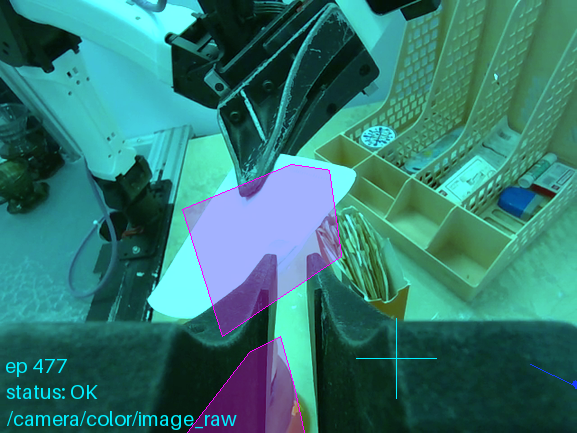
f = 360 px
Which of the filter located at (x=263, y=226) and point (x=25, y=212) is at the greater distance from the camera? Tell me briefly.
Point (x=25, y=212) is more distant.
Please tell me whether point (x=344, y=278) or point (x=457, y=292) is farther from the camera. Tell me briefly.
Probably point (x=457, y=292).
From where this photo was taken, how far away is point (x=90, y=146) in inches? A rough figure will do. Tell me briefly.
Roughly 21 inches from the viewpoint.
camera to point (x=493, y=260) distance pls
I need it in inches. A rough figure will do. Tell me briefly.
Estimated at 19 inches.
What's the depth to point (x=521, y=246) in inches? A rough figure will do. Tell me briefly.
The camera is 20 inches from point (x=521, y=246).
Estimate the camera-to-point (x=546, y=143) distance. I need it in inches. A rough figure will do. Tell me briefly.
23 inches.
